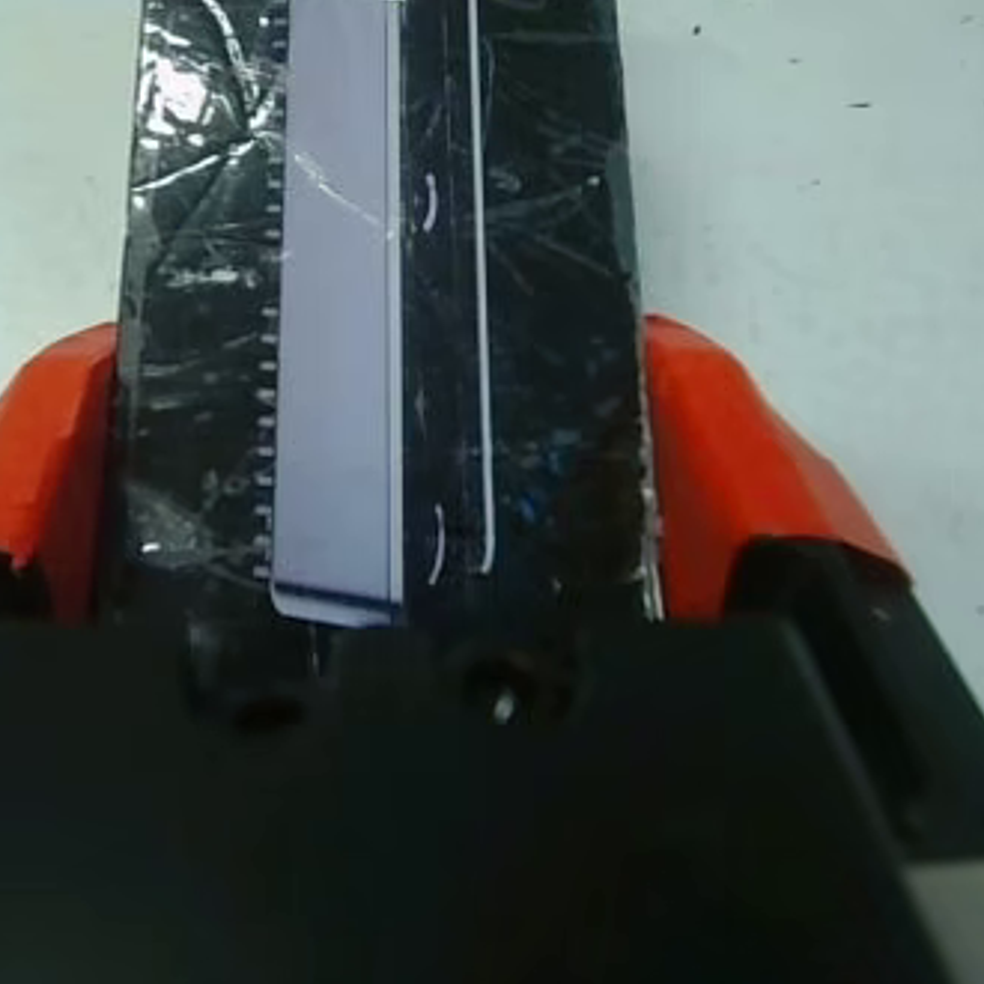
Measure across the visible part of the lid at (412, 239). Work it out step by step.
True span ≈ 6.2 cm
Edge pixels: (129, 235), (633, 243)
Apparent span = √((633 − 129)² + (243 − 235)²) = 504 px
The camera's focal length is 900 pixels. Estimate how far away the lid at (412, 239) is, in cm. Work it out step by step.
Depth = focal length × true span ÷ apparent span = 900 × 6.2 ÷ 504 = 11.1 cm
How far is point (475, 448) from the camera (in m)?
0.10
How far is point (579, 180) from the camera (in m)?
0.11
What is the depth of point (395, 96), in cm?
11.4
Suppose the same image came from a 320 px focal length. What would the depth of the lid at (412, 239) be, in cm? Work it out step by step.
Depth = focal length × true span ÷ apparent span = 320 × 6.2 ÷ 504 = 3.9 cm
